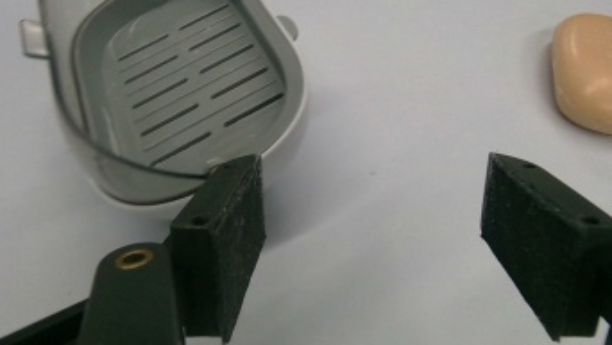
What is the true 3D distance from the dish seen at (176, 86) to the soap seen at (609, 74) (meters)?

0.219 meters

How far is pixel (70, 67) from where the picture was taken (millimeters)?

165 millimeters

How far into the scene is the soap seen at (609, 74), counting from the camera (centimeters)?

19.3 centimeters

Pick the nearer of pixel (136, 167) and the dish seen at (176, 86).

pixel (136, 167)

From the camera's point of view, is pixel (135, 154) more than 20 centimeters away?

no

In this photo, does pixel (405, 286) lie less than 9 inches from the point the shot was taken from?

yes

